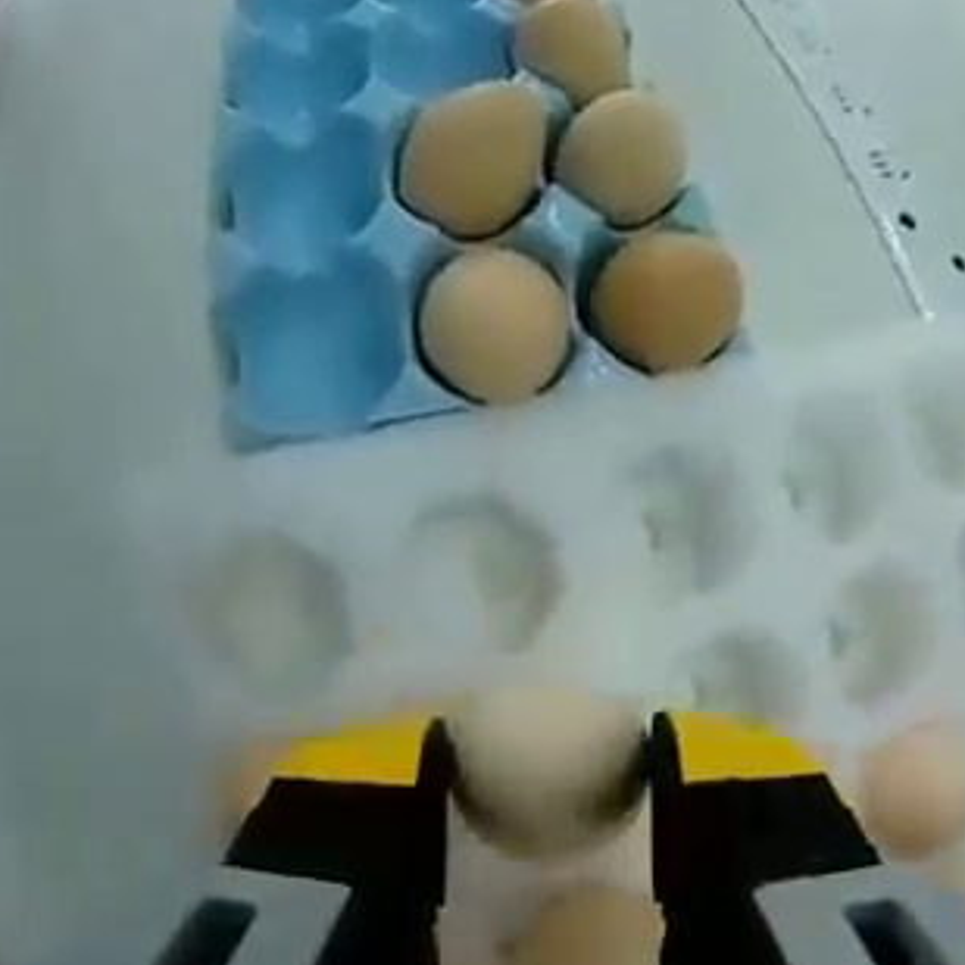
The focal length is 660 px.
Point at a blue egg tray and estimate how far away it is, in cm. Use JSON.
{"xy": [370, 20], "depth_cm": 19.2}
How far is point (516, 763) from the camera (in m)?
0.096
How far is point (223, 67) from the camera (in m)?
0.221
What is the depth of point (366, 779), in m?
0.084
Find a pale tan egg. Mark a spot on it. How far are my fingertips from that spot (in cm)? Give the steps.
Where the fingertips would meet: at (603, 683), depth ≈ 12.8 cm
Pale tan egg: at (494, 307), depth ≈ 16.2 cm
Ahead = object depth − fingertip depth = 16.2 − 12.8 = 3.4 cm
Right of the fingertips ≈ -2.5 cm
Down from the fingertips ≈ -8.2 cm
Total distance = √(ahead² + right² + down²) = √(3.4² + (-2.5)² + (-8.2)²) = 9.2 cm
